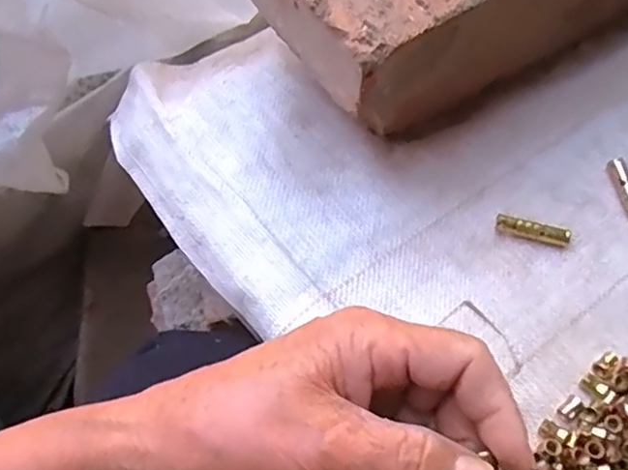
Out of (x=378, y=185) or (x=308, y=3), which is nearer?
(x=308, y=3)

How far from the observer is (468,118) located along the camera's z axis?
1.188 feet

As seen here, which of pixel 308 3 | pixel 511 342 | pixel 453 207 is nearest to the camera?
pixel 308 3

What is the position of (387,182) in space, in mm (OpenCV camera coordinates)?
(42, -30, 340)

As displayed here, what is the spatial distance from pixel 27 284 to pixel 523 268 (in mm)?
510

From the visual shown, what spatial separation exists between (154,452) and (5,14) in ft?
1.054

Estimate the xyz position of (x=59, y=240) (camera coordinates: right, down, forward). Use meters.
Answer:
(-0.262, 0.005, 0.614)

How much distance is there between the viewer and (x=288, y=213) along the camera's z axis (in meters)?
0.327

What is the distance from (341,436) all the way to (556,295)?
18.1cm

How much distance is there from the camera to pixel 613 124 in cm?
36.5

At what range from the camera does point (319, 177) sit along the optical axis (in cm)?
34.0

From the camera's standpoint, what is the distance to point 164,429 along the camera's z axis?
195 mm

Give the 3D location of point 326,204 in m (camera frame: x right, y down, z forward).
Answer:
(0.007, -0.017, 0.332)

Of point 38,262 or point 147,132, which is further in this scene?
point 38,262

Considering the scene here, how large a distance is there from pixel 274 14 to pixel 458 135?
5.12 inches

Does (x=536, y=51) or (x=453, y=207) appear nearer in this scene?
(x=453, y=207)

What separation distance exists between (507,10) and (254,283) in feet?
0.608

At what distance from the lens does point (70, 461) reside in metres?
0.202

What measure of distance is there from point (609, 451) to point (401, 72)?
197 mm

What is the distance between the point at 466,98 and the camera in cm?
36.2

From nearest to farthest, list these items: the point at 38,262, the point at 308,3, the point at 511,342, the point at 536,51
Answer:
the point at 308,3
the point at 511,342
the point at 536,51
the point at 38,262

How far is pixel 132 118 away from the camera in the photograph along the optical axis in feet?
1.227

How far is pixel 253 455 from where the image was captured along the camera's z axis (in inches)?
7.35
